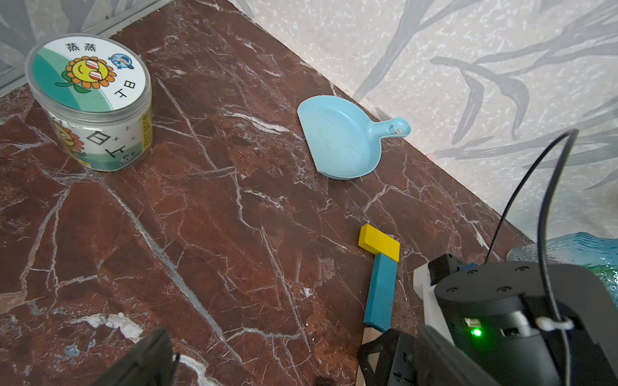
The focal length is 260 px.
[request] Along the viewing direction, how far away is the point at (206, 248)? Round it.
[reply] roughly 27 cm
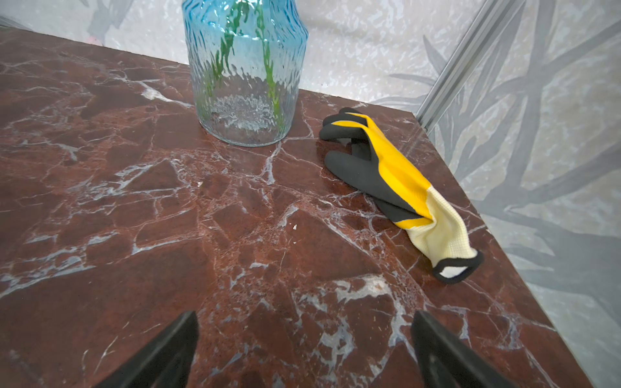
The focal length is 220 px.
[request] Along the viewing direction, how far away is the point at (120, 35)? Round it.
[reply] roughly 34 cm
